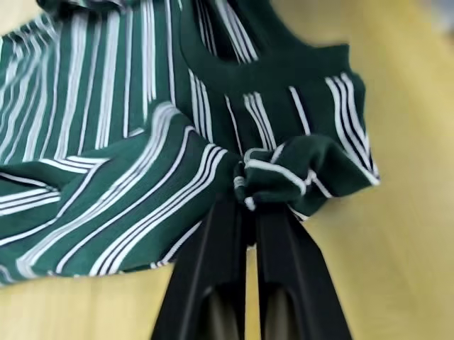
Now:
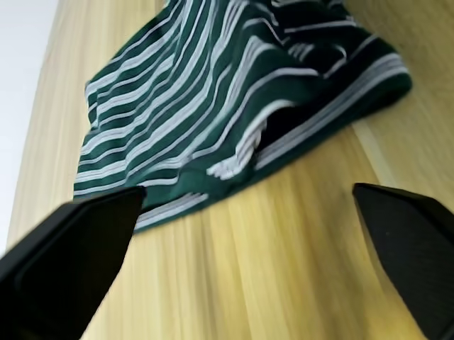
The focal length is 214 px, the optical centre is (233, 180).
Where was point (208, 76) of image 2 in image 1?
moved
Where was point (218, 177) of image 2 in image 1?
moved
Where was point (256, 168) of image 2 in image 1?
moved
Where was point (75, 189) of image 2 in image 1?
out of view
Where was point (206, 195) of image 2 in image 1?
moved
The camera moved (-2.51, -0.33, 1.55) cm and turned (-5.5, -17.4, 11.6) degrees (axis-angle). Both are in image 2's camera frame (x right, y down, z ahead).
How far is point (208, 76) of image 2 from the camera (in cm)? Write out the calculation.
In image 1: it moved, so can't triangulate
Depth by eye ≈ 17.1 cm
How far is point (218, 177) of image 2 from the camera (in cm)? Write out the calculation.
In image 1: it moved, so can't triangulate
Depth by eye ≈ 14.6 cm
